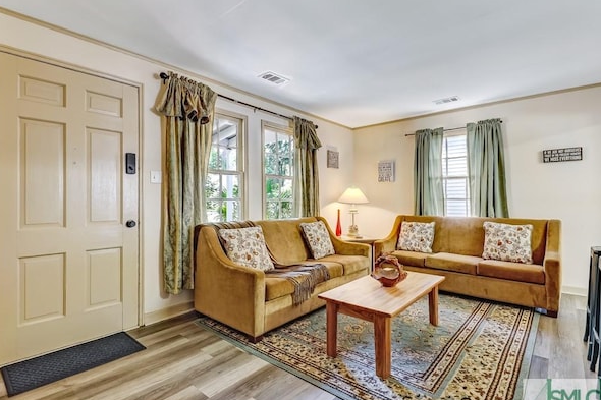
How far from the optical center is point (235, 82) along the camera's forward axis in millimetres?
3446

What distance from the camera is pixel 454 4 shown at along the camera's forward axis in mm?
2103

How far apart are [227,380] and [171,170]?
185cm

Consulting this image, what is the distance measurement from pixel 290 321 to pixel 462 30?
279 cm

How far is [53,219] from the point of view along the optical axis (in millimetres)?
2326

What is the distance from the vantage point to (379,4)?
210 centimetres

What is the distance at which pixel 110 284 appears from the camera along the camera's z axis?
260 centimetres

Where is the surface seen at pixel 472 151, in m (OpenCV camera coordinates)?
(2.35, -0.67, 4.28)

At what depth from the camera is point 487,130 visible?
4.15 m

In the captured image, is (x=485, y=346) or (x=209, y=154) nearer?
(x=485, y=346)

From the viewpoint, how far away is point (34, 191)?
2.24m

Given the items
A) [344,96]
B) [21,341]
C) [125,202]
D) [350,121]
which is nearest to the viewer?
[21,341]

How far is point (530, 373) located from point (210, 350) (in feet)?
7.16

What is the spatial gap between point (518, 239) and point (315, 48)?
2994 mm

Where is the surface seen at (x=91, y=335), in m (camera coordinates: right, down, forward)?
(-1.67, 1.08, 2.48)

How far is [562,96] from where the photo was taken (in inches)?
147

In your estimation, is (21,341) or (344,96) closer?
(21,341)

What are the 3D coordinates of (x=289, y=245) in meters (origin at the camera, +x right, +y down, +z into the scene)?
(-0.12, 0.53, 3.60)

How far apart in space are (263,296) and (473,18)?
8.49ft

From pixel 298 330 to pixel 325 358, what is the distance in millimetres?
530

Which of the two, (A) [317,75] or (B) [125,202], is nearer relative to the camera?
(B) [125,202]

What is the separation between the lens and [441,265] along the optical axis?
3622mm

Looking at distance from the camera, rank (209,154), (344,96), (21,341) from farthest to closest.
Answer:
(344,96) > (209,154) > (21,341)
